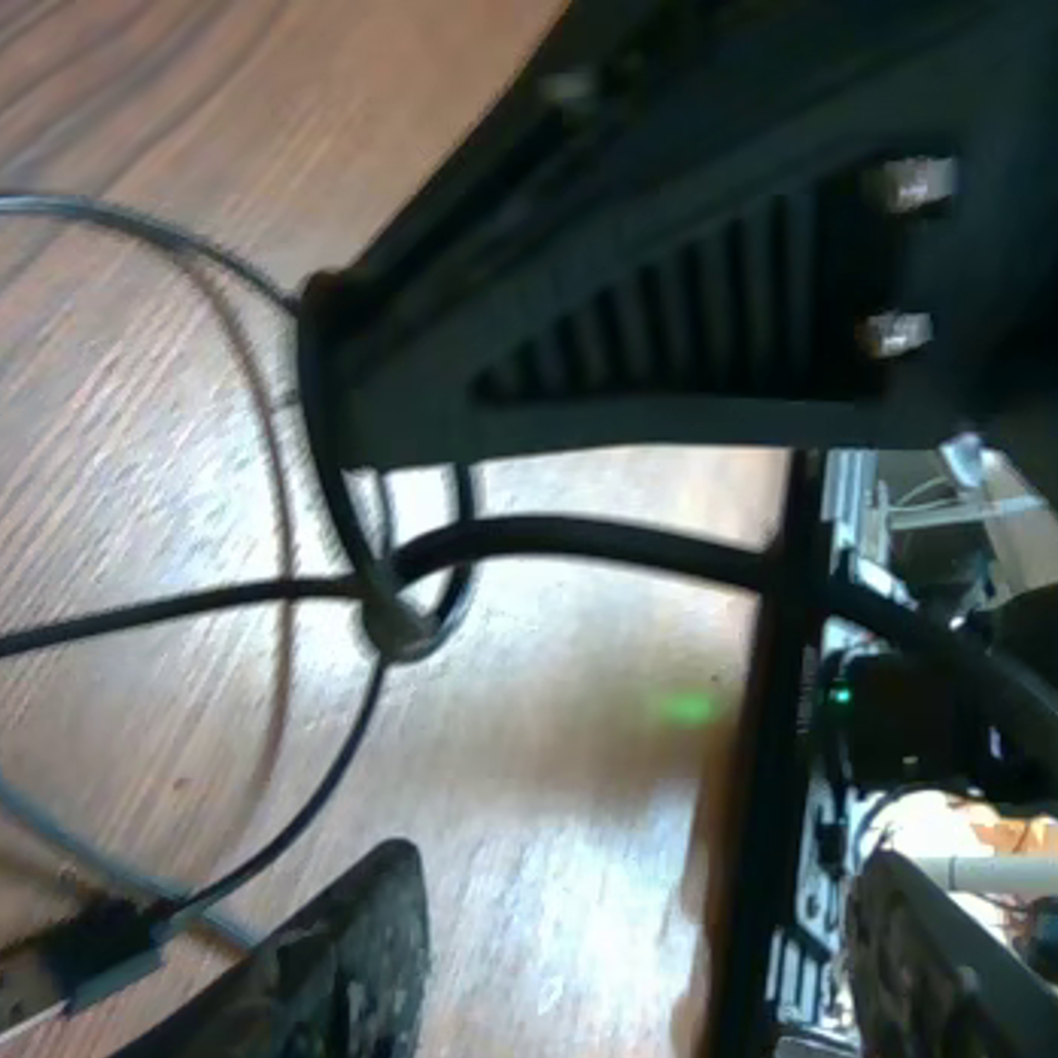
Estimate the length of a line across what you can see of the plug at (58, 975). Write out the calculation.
Physical size ≈ 1.5 cm
Endpoints: (37, 933), (75, 1009)
Apparent size = √((75 - 37)² + (1009 - 933)²) = 85 px
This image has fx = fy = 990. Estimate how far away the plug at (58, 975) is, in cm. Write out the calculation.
Depth = focal length · physical size / apparent size = 990 · 1.5 / 85 = 17.5 cm
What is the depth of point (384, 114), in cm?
27.7
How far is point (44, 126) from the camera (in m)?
0.190
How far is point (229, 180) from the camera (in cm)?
22.7
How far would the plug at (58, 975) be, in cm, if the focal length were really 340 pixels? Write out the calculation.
Depth = focal length · physical size / apparent size = 340 · 1.5 / 85 = 6.0 cm
